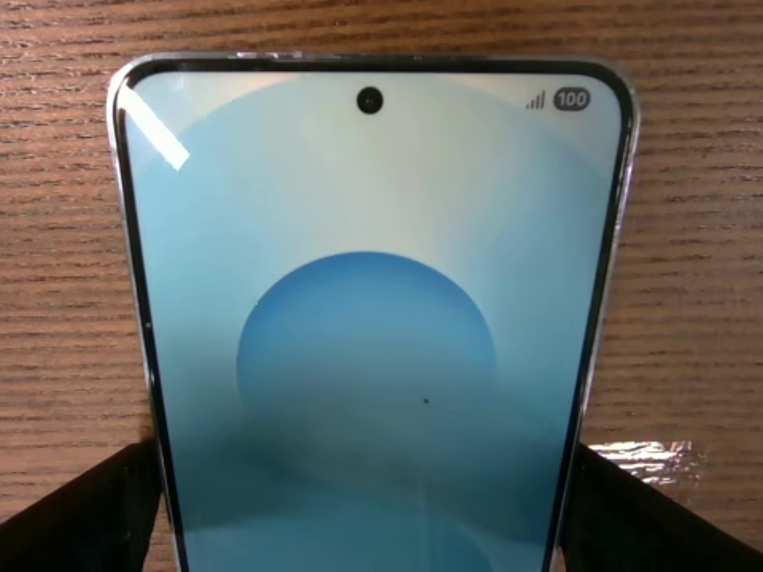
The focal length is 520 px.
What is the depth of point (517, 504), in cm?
9.0
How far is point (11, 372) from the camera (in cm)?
9.0
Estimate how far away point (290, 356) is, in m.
0.08
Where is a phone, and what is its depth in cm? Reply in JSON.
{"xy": [375, 197], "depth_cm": 7.2}
